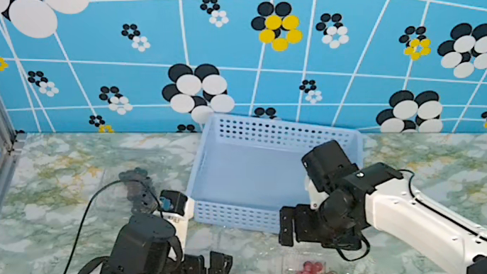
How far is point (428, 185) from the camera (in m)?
1.135
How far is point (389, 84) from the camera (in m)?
1.166
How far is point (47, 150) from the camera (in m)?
1.210
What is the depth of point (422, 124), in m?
1.248
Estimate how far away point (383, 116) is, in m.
1.234
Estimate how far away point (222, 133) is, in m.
1.192
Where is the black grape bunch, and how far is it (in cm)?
(137, 187), 109.4 cm
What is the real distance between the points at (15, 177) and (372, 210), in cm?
82.1
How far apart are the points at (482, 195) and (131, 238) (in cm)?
85.6
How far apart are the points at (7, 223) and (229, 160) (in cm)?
49.2
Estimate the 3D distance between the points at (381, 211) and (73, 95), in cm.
78.7
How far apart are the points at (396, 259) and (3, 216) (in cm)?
80.6
